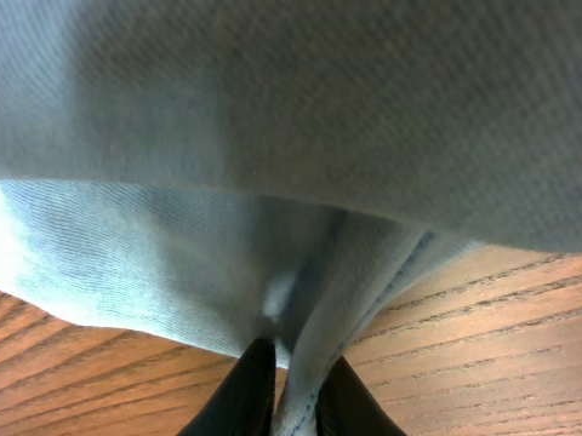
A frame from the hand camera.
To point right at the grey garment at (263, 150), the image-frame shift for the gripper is up.
